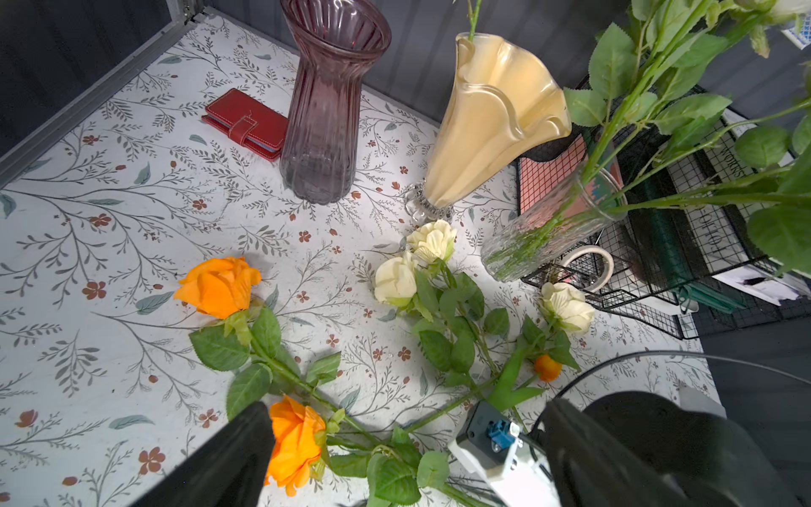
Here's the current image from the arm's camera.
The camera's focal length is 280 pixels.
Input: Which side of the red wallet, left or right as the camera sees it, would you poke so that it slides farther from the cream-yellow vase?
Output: Right.
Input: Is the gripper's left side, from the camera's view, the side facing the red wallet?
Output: Yes.
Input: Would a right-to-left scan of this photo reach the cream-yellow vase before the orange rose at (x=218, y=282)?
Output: Yes.
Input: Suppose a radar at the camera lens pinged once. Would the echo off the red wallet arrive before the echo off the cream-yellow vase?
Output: No.
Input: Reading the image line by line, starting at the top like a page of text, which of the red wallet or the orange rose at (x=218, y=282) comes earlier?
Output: The red wallet.
